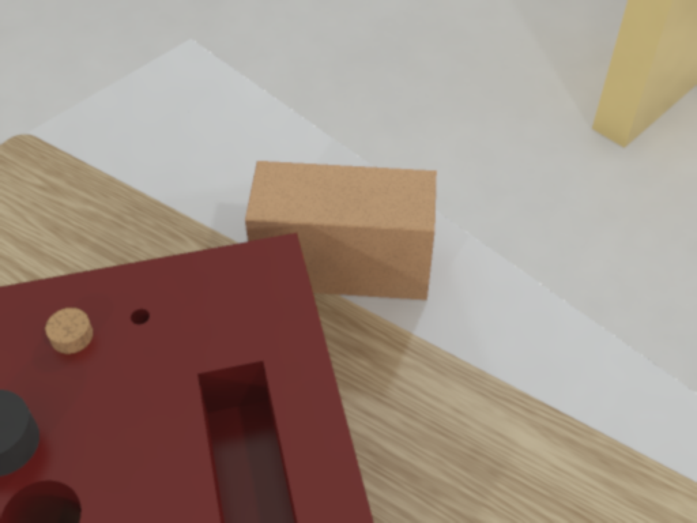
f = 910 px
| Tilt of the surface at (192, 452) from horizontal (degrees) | 0° |
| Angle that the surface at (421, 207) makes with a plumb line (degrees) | 90° |
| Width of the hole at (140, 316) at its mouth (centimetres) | 1cm |
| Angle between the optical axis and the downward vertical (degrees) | 38° |
